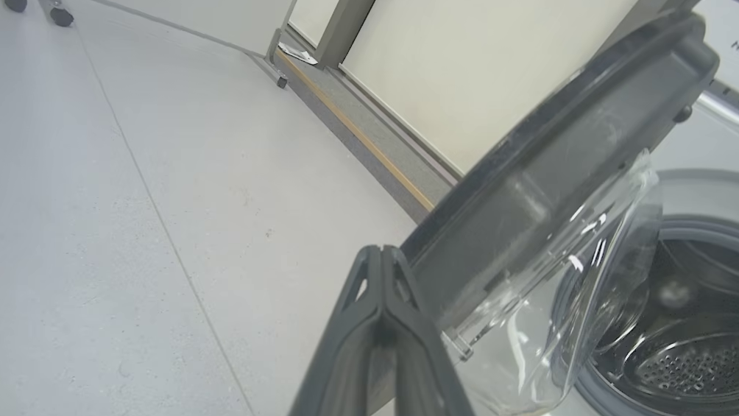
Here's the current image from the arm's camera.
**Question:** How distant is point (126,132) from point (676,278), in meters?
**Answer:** 1.389m

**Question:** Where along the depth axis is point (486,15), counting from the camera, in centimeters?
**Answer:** 159.4cm

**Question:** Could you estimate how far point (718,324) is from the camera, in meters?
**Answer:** 0.654m

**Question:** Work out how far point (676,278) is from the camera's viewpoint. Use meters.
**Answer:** 0.707m

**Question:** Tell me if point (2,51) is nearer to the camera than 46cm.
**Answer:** nope

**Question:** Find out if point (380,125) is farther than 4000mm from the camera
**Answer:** nope

